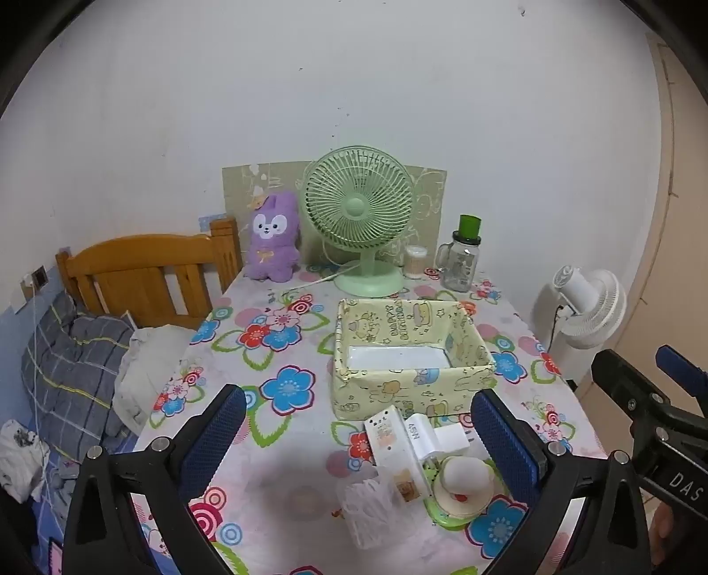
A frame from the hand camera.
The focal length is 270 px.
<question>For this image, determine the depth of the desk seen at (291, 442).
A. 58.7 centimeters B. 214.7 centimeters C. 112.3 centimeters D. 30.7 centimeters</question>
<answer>D. 30.7 centimeters</answer>
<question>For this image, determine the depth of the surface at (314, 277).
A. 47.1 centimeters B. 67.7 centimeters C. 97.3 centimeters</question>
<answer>B. 67.7 centimeters</answer>
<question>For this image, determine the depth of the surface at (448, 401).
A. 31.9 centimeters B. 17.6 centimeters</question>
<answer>A. 31.9 centimeters</answer>
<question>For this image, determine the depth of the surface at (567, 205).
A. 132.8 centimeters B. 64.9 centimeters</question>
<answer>B. 64.9 centimeters</answer>
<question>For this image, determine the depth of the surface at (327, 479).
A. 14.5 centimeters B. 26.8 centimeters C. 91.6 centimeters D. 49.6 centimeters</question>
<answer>B. 26.8 centimeters</answer>
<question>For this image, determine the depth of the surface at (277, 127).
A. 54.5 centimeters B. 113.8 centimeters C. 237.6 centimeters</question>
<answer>A. 54.5 centimeters</answer>
